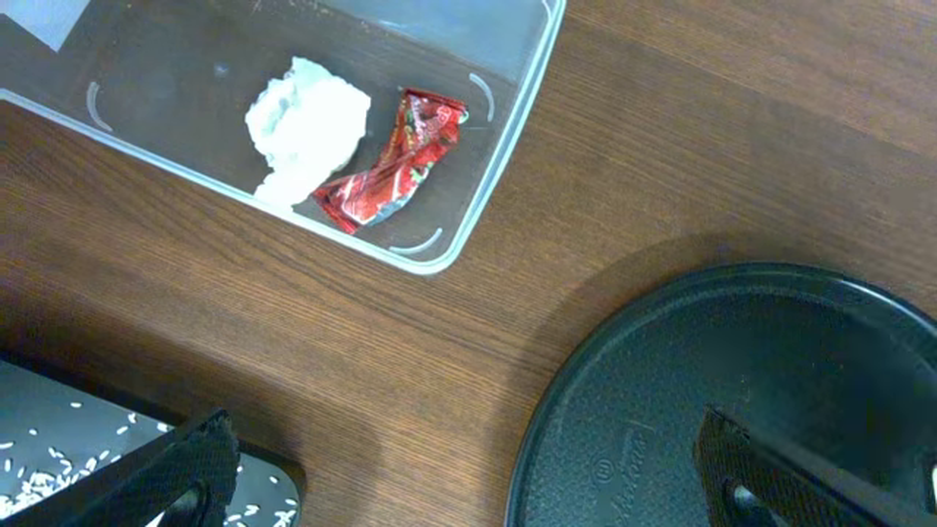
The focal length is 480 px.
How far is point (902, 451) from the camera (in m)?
0.316
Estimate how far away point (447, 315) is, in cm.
32.2
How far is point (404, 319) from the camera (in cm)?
32.0
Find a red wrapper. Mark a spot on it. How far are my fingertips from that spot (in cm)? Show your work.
Where the fingertips would meet: at (464, 432), depth ≈ 9.5 cm
Red wrapper: at (359, 198), depth ≈ 29.7 cm
Forward = object depth - fingertip depth = 29.7 - 9.5 = 20.2 cm
Right of the fingertips ≈ -6.8 cm
Down from the fingertips ≈ -7.5 cm
Straight-line distance = √(forward² + right² + down²) = √(20.2² + (-6.8)² + (-7.5)²) = 22.6 cm
